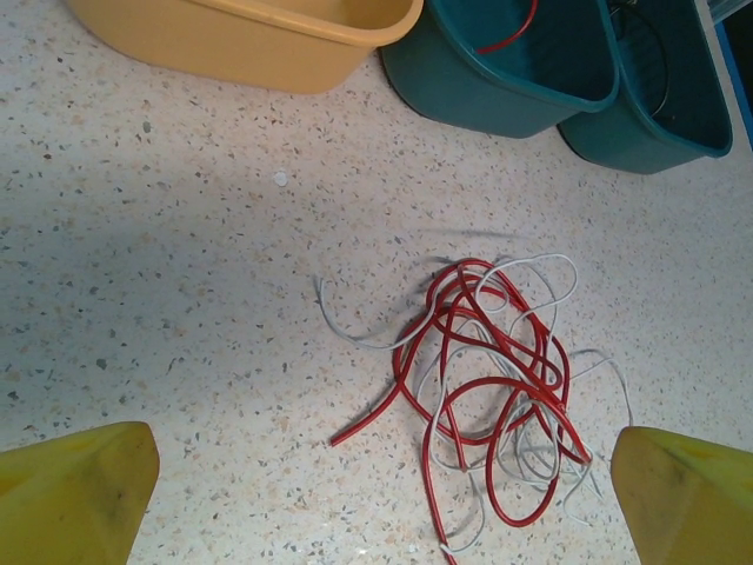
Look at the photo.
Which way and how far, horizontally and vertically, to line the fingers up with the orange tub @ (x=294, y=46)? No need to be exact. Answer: 39 millimetres left and 74 millimetres up
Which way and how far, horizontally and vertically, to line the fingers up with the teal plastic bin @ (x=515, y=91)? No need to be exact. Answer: 71 millimetres right and 52 millimetres up
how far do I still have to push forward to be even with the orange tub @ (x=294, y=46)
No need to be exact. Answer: 152 millimetres
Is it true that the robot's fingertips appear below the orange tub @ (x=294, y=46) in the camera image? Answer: yes
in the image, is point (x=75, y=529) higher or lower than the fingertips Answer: lower
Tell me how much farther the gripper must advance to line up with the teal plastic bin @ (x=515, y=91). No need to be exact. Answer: 203 millimetres
